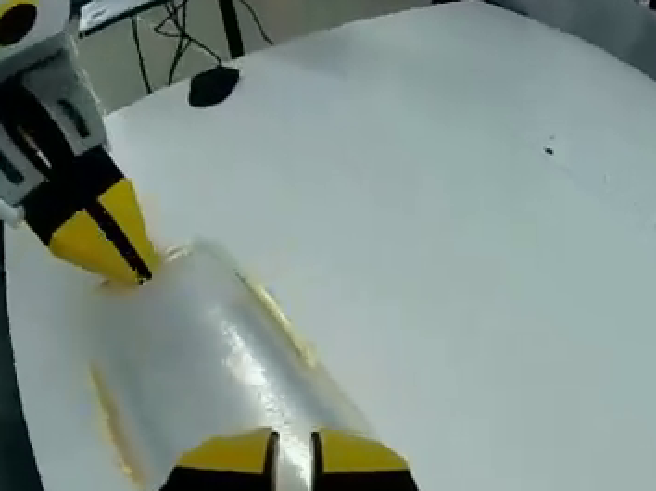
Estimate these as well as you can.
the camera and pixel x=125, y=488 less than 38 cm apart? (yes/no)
yes
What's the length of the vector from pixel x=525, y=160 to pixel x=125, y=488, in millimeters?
About 479 mm, straight-line.
